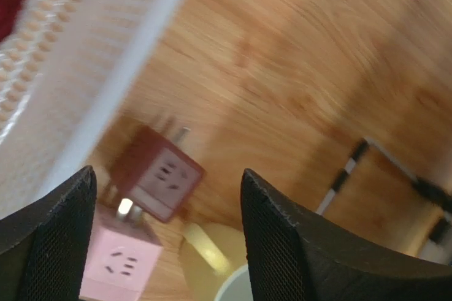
(1) After mirroring the image top-to-bottom, is the pink plug cube at (118,262) on the left or right side?
Solution: left
(2) If the yellow cup and the pink plug cube at (118,262) swapped places, which way would the yellow cup have to move across the image, left or right?
Solution: left
